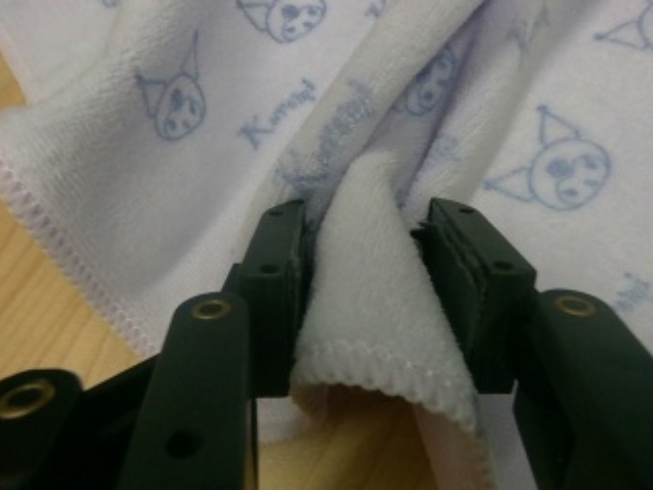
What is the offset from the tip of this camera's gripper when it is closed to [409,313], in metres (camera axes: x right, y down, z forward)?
(0.002, 0.010, -0.033)

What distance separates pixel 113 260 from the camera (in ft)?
0.35

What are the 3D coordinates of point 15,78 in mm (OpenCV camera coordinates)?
(-114, -61, 164)

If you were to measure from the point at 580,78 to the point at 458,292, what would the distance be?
6.9cm

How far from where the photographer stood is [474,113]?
109 mm

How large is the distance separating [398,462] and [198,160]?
0.09m

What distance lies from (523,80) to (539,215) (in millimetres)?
35

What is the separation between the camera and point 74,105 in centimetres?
10.6

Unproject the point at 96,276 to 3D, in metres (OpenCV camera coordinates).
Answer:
(-0.054, 0.007, 0.106)

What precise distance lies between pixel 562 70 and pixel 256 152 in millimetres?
83

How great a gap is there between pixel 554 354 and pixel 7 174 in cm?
11.1

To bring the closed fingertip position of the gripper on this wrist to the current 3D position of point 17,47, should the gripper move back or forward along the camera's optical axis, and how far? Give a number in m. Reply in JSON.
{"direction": "forward", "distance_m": 0.053}

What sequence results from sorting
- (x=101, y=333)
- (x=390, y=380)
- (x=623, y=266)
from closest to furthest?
1. (x=390, y=380)
2. (x=623, y=266)
3. (x=101, y=333)

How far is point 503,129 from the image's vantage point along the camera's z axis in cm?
10.9

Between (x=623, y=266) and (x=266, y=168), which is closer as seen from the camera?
(x=623, y=266)

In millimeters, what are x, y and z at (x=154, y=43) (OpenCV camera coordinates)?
(-45, -53, 117)

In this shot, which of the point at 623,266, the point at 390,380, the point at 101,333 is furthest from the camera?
the point at 101,333

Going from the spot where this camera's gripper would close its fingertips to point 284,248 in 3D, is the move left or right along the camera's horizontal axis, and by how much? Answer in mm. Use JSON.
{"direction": "left", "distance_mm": 20}

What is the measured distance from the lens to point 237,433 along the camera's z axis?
0.168ft

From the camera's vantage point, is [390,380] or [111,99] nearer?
[390,380]

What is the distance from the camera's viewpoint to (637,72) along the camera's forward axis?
0.11 metres

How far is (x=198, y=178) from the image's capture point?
121mm

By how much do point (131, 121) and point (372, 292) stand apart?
0.255 feet

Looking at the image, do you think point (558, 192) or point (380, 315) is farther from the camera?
point (558, 192)

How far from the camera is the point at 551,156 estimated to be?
0.10 meters

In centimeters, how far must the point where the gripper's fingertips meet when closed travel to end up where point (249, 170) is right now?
4.2

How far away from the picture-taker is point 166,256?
11.3 centimetres
